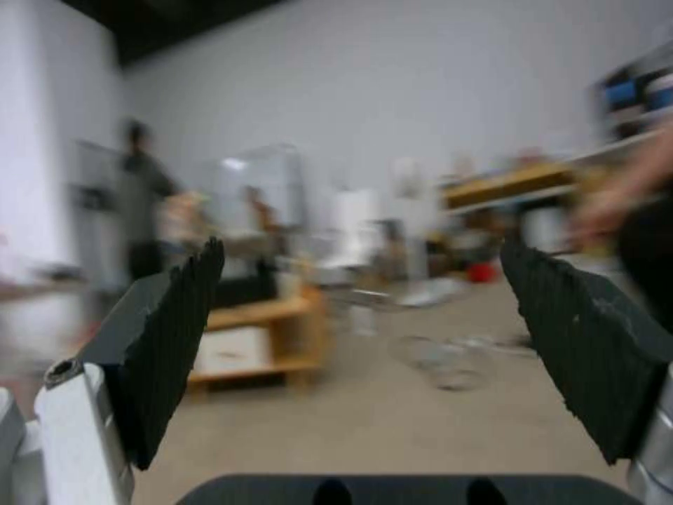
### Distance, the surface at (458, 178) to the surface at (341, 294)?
1.65 m

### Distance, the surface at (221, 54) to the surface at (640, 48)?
5.15 m

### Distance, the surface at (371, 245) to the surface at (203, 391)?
1.69 m

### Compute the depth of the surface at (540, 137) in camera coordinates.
4.10 m

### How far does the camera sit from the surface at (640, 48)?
3.81 m

